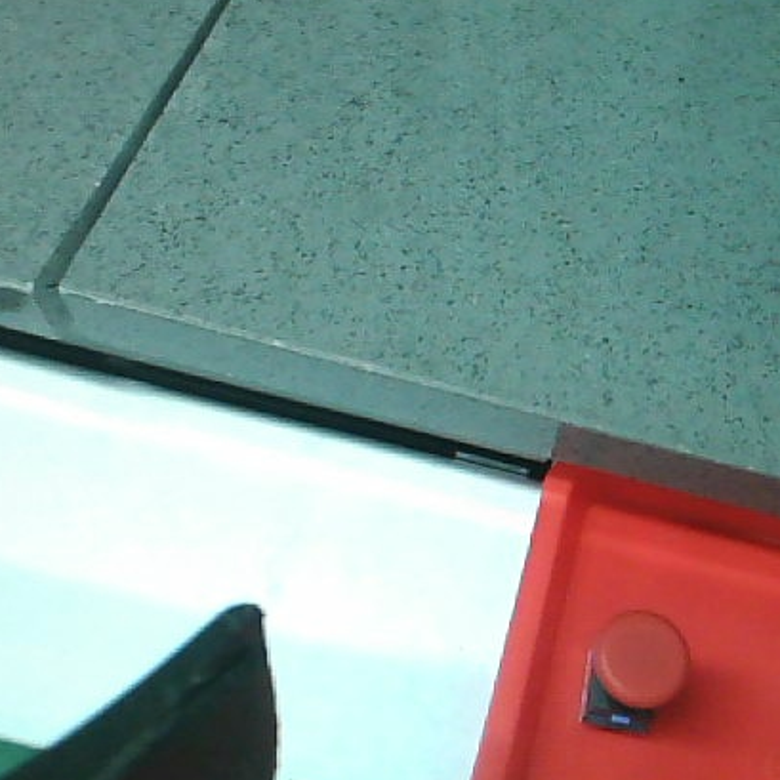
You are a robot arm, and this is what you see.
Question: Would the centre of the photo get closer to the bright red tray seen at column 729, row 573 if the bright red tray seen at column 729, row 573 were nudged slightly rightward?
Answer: no

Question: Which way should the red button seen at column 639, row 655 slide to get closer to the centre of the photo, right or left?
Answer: left

